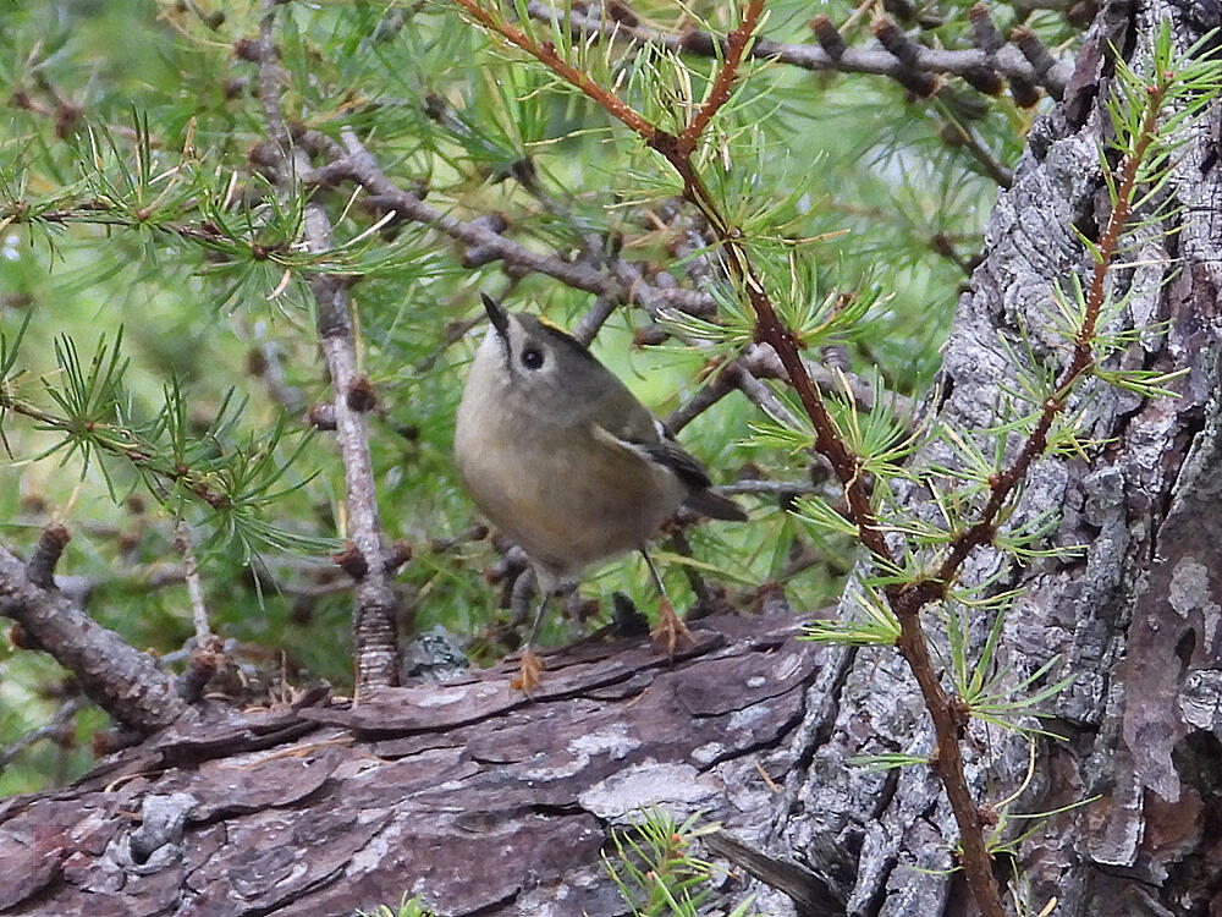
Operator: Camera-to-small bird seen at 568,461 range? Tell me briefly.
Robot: Roughly 0.47 metres.
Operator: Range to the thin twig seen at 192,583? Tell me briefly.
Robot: Roughly 0.40 metres.
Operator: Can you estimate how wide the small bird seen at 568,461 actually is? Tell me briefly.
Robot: Something like 0.04 metres.
